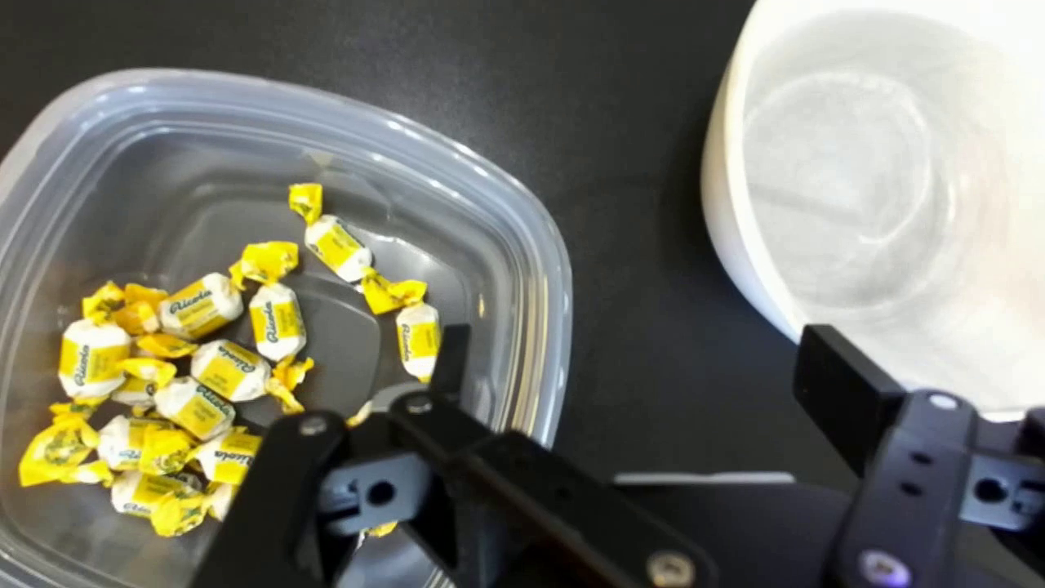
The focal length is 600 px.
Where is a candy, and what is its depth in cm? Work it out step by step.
Position in the image: (201, 405)
Edges: (163, 387), (229, 430)
Size in pixels = √((229 − 163)² + (430 − 387)²) = 79 px
Real size ≈ 2.7 cm
Depth = focal length × real size ÷ size in pixels = 600 × 2.7 ÷ 79 = 20.5 cm
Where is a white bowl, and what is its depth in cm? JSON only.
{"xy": [848, 162], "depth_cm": 24.9}
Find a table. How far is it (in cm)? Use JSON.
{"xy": [636, 162], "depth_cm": 24.7}
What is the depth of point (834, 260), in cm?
24.6
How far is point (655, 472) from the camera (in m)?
0.239
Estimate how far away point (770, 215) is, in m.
0.243
